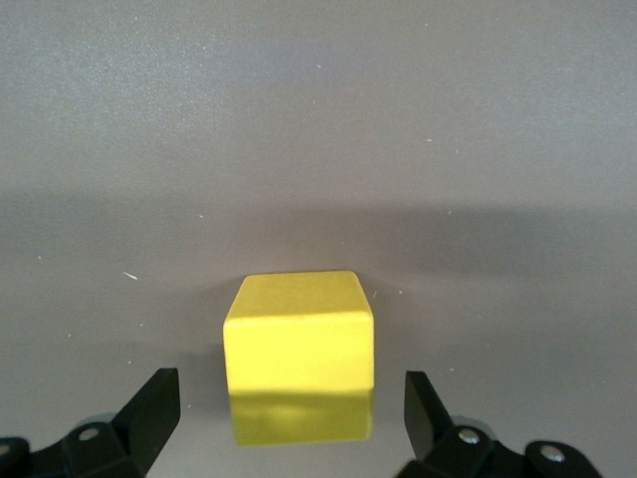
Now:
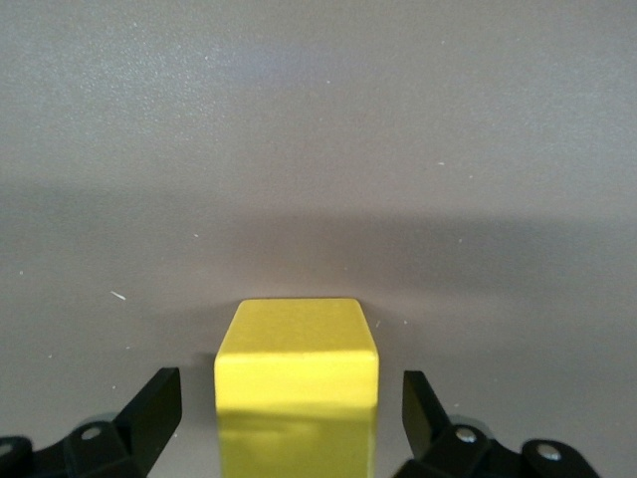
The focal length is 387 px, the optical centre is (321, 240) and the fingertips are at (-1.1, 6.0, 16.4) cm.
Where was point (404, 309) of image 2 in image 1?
[400, 280]
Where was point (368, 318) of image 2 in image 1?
[365, 287]
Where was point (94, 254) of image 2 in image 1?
[106, 237]
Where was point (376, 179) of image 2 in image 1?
[368, 157]
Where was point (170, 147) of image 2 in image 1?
[173, 134]
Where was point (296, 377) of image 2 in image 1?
[298, 338]
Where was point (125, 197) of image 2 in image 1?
[133, 183]
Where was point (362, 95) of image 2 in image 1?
[352, 77]
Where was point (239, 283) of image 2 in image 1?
[243, 260]
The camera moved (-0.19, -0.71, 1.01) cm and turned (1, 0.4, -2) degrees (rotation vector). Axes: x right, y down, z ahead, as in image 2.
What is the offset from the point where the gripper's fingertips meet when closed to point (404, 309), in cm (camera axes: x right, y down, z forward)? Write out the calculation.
In image 1: (400, 280)
Lens distortion: small
With the camera's turn undone = (400, 280) rotated by (-1, -0.4, 2) degrees = (396, 289)
Disparity in y = 289 - 309 = -20 px
Pixels from centre = 289 - 240 = 49 px
Depth = (focal length * move down - pixels from centre * move ahead) / disparity = (387 * (-0.71) - 49 * 1.01) / (-20) = (-274.77 - 49.49) / (-20) = -324.26 / (-20) = 16.2 cm
Right of the camera = (x - centre x) * depth / focal length = (404 - 321) * 16.2 / 387 = 3.5 cm
Down from the camera = (y - centre y) * depth / focal length = (309 - 240) * 16.2 / 387 = 2.9 cm
From the fingertips = (right, down, depth) - fingertips = (3.5, 2.9, 16.2) - (-1.1, 6.0, 16.4) = (4.6, -3.1, -0.2) cm
Would closing now pinch that exact spot? no
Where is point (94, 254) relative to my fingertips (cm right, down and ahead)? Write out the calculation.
In image 1: (106, 237)
Lens distortion: small
With the camera's turn undone = (106, 237) rotated by (-1, -0.4, 2) degrees = (103, 236)
Disparity in y = 236 - 254 = -18 px
Pixels from centre = 236 - 240 = -4 px
Depth = (focal length * move down - pixels from centre * move ahead) / disparity = (387 * (-0.71) - (-4) * 1.01) / (-18) = (-274.77 - (-4.04)) / (-18) = -270.73 / (-18) = 15.0 cm
Right of the camera = (x - centre x) * depth / focal length = (94 - 321) * 15.0 / 387 = -8.8 cm
Down from the camera = (y - centre y) * depth / focal length = (254 - 240) * 15.0 / 387 = 0.5 cm
From the fingertips = (right, down, depth) - fingertips = (-8.8, 0.5, 15.0) - (-1.1, 6.0, 16.4) = (-7.7, -5.5, -1.4) cm
Would closing now pinch that exact spot? no
